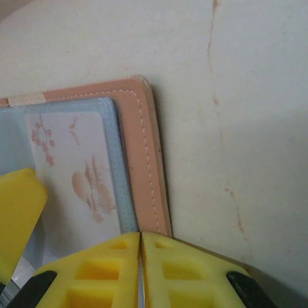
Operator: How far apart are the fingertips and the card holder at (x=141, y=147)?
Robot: roughly 39mm
